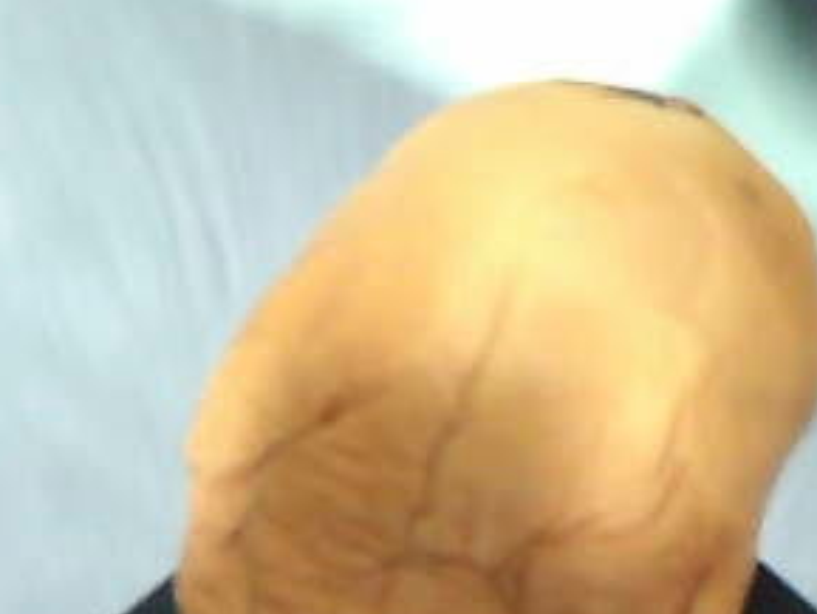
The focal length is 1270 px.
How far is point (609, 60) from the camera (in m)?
0.17
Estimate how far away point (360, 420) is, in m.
0.09
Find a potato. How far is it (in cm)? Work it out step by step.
Position in the image: (501, 530)
Edges: (187, 523), (759, 523)
Span in pixels = 759 - 187 = 572 px
Actual span ≈ 4.2 cm
Depth = focal length × actual span / span in pixels = 1270 × 4.2 / 572 = 9.3 cm
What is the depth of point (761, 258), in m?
0.09
